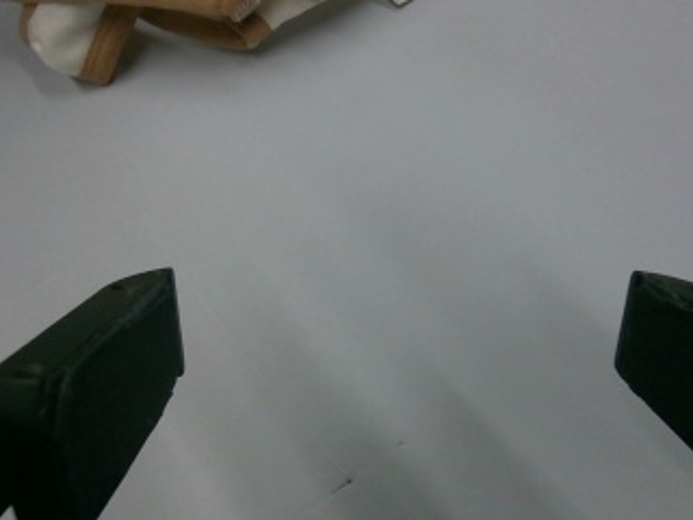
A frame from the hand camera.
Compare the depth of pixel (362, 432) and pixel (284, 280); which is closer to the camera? pixel (362, 432)
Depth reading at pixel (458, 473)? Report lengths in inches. 5.0
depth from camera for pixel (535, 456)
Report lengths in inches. 5.0
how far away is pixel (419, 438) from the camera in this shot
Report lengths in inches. 5.3
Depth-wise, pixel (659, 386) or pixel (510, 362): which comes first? pixel (659, 386)
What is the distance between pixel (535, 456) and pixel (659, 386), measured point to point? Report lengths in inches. 2.2
